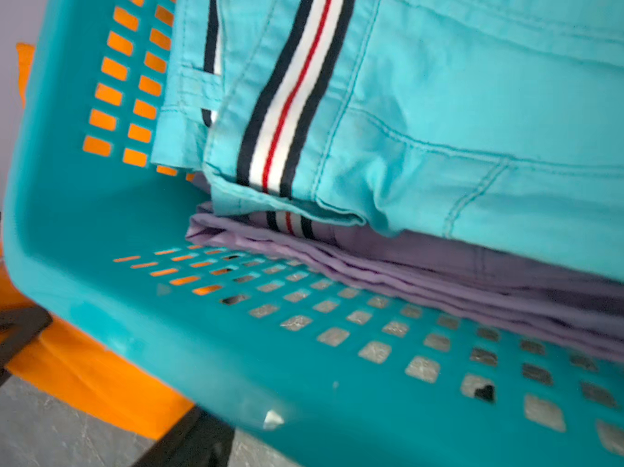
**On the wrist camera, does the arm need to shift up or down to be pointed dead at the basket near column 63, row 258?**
up

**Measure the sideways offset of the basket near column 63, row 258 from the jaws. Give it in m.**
left: 0.101

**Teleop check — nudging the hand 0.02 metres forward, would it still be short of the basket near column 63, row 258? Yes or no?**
yes

